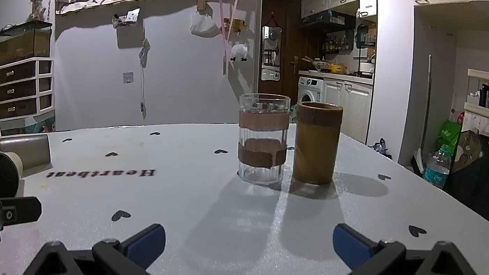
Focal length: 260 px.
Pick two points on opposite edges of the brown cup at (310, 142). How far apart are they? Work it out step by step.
True size ≈ 6.6 cm
Edges: (295, 141), (337, 144)
Apparent size = √((337 − 295)² + (144 − 141)²) = 42 px
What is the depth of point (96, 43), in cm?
107.1
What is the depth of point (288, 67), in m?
3.403
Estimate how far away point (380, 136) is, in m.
1.838
